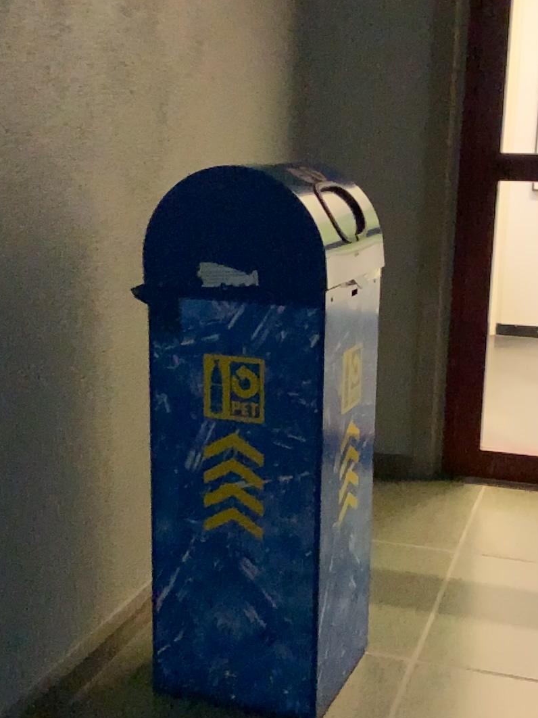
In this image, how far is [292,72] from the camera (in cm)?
353

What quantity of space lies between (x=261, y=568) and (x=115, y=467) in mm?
460

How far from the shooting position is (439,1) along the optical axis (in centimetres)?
340

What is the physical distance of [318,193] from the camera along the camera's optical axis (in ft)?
6.74

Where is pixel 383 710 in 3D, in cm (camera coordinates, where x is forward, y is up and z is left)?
(219, -72, -24)

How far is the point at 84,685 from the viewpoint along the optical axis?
88.4 inches

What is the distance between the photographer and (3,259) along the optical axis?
1931 mm

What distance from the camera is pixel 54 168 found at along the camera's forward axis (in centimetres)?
208

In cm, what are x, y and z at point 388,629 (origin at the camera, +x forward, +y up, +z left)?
(254, -64, -28)

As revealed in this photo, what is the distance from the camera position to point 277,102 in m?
3.42

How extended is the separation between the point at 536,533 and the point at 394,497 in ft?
1.65

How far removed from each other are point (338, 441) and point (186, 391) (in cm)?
34

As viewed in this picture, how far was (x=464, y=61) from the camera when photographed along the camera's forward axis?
3429 millimetres

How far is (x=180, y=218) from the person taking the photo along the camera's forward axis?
2.01 meters

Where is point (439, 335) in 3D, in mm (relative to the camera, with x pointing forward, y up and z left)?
(3604, 78, -574)
